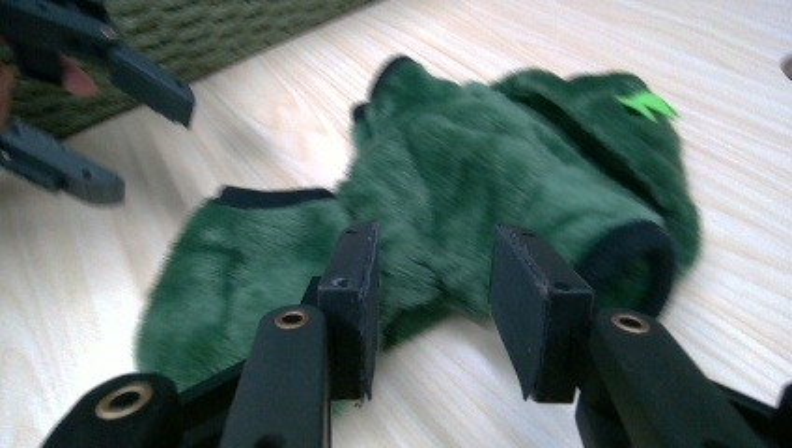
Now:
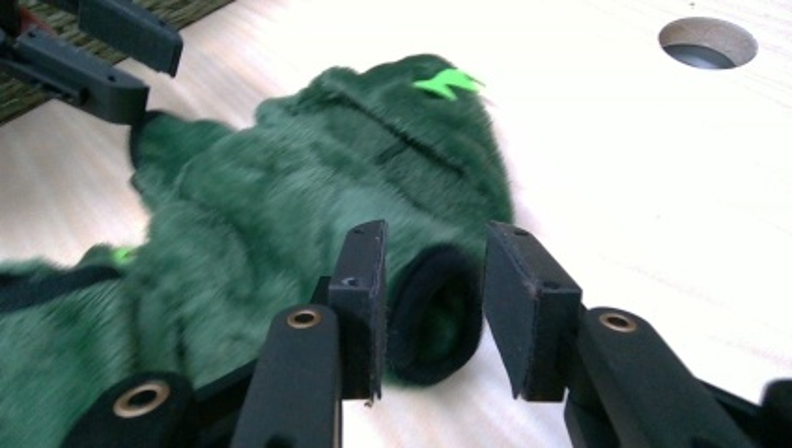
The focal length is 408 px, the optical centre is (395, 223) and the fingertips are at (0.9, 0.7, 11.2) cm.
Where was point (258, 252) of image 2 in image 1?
[440, 199]
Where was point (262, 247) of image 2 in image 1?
[443, 195]
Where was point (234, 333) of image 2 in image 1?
[419, 260]
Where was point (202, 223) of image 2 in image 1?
[396, 165]
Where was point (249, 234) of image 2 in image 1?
[432, 182]
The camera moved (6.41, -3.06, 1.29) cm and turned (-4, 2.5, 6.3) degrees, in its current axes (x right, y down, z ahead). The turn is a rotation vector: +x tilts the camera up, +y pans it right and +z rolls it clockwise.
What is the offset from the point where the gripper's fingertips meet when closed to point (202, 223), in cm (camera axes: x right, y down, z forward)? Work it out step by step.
In image 1: (396, 165)
Lens distortion: small
With the camera's turn undone = (396, 165) rotated by (4, -2.5, -6.3) degrees = (370, 137)
Shift in x = 370 - 202 = 168 px
Pixels from centre = 370 - 395 = -25 px
Depth = (focal length · move right - pixels from centre · move ahead) / shift = (408 · 6.41 - (-25) · 1.29) / 168 = (2615.28 - (-32.25)) / 168 = 2647.53 / 168 = 15.8 cm
Right of the camera = (x - centre x) · depth / focal length = (202 - 395) · 15.8 / 408 = -7.5 cm
Down from the camera = (y - centre y) · depth / focal length = (223 - 223) · 15.8 / 408 = 0.0 cm
Offset = (right, down, depth) - fingertips = (-7.5, 0.0, 15.8) - (0.9, 0.7, 11.2) = (-8.4, -0.7, 4.6) cm
If I closed now, would that point be between the fingertips? no
